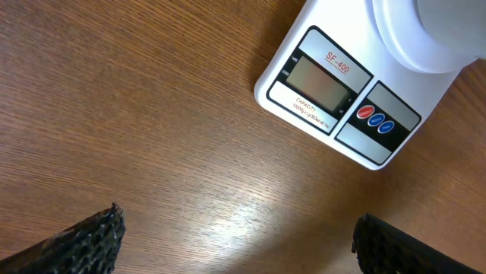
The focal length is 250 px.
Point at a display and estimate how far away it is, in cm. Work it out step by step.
Location: (307, 78)
Endpoints: (310, 97), (326, 73)
Span in pixels = √((326 − 310)² + (97 − 73)²) = 29 px
Real span ≈ 2.0 cm
Depth = focal length × real span / span in pixels = 250 × 2.0 / 29 = 17.2 cm
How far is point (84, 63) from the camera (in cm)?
14.6
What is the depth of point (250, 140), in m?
0.197
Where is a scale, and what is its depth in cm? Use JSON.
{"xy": [350, 84], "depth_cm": 18.4}
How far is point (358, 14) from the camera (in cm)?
16.3
